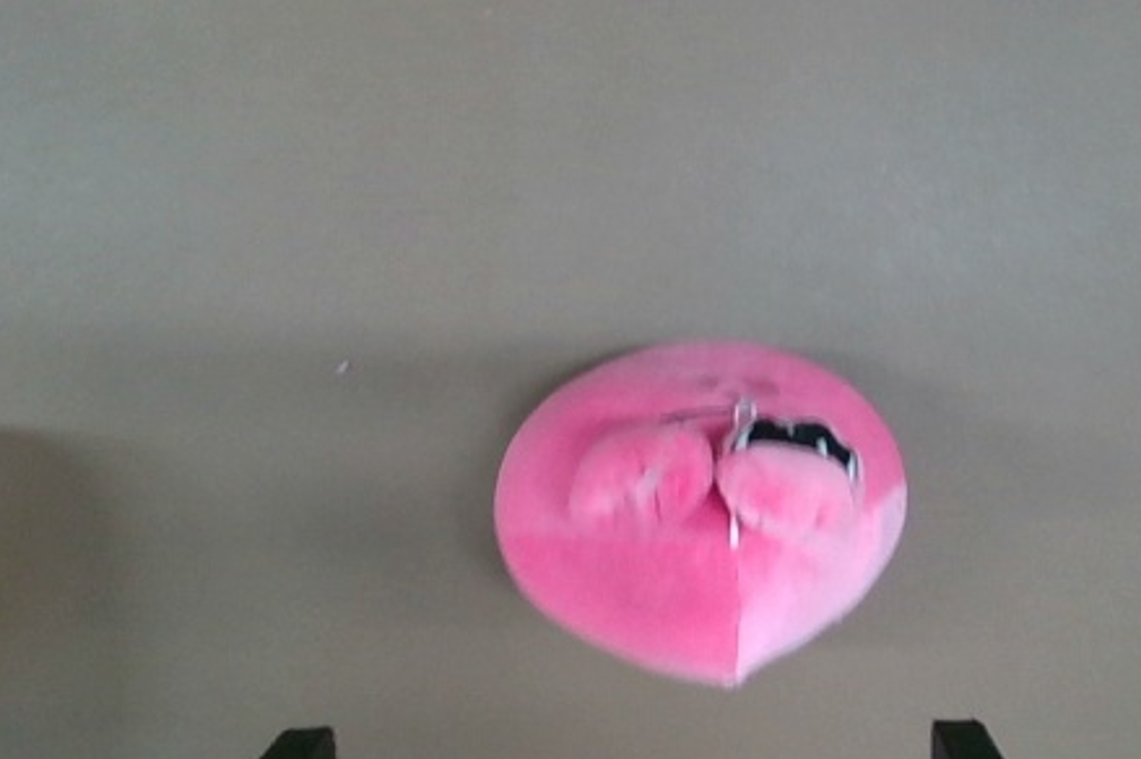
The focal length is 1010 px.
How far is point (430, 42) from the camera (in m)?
0.519
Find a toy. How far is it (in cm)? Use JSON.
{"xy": [700, 502], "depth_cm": 38.8}
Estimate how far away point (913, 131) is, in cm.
51.9
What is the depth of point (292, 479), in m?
0.545
